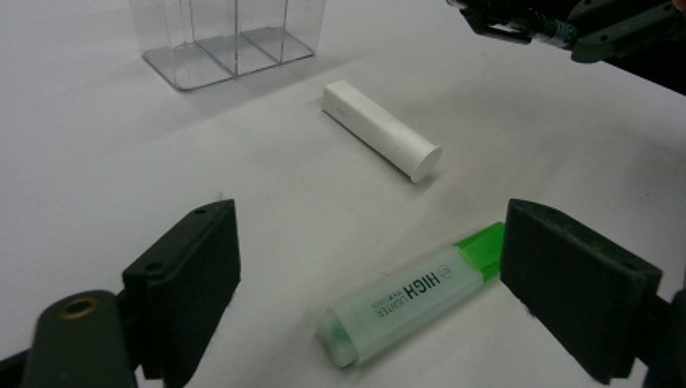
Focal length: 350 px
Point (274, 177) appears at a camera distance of 20.1cm.
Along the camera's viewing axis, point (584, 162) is 28.2cm out.
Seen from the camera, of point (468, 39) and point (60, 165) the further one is point (468, 39).
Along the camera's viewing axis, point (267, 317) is 14.7cm out.
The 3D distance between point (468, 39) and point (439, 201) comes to 28.0cm.
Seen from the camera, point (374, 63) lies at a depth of 31.9cm.
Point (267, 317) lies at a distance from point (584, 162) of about 27.5cm.
